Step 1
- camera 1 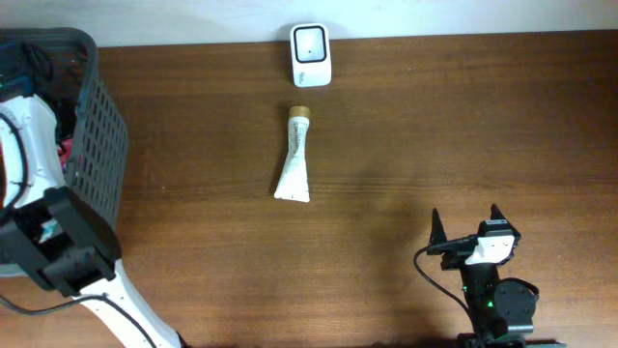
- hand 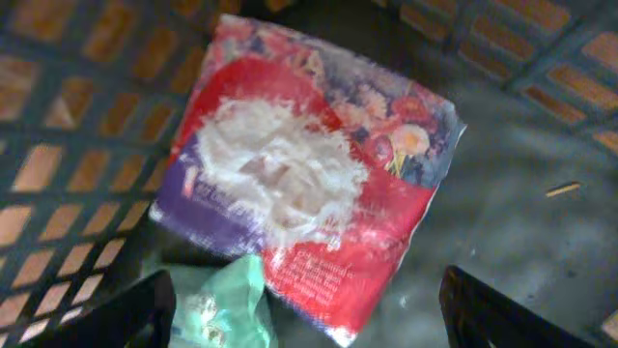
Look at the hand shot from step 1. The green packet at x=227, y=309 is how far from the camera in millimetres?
around 156 millimeters

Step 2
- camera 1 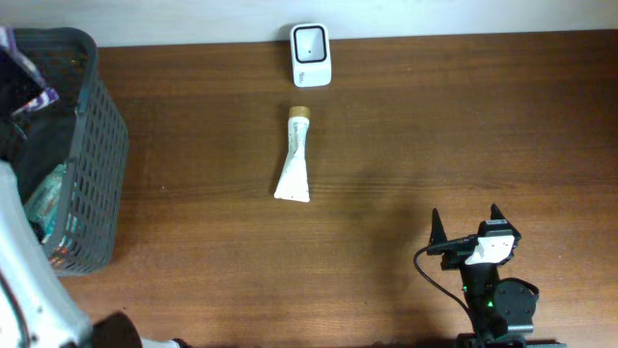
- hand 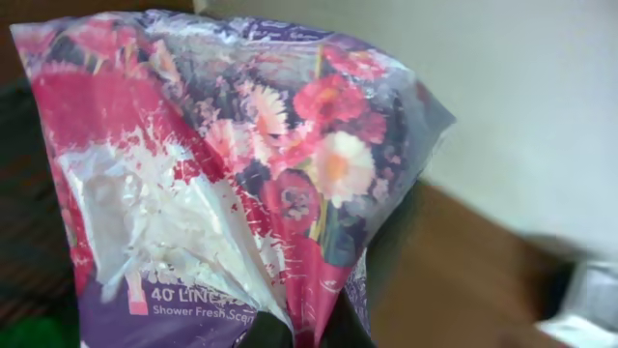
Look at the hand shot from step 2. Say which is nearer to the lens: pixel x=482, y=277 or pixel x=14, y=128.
pixel x=14, y=128

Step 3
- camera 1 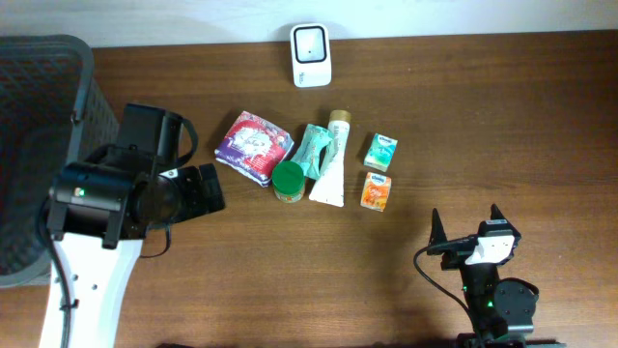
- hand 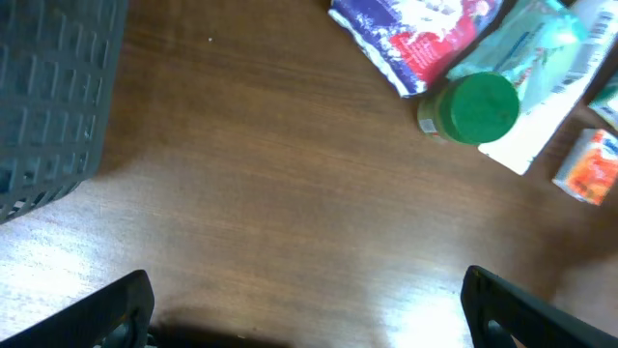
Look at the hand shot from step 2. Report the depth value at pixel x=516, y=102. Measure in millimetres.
around 408 millimeters

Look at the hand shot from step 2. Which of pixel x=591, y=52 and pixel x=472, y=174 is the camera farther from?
pixel x=472, y=174

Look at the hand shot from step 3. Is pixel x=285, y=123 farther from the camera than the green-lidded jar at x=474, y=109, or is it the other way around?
pixel x=285, y=123

